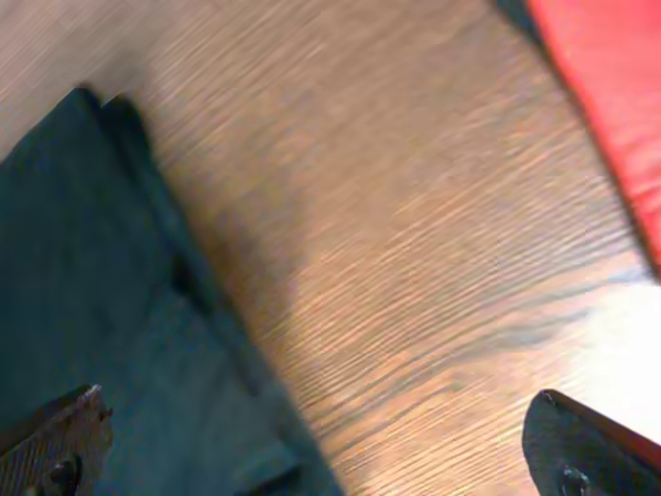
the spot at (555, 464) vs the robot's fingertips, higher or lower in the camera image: lower
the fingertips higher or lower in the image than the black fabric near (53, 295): lower
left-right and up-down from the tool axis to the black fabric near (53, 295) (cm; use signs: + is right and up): [-16, -6]
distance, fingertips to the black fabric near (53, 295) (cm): 23
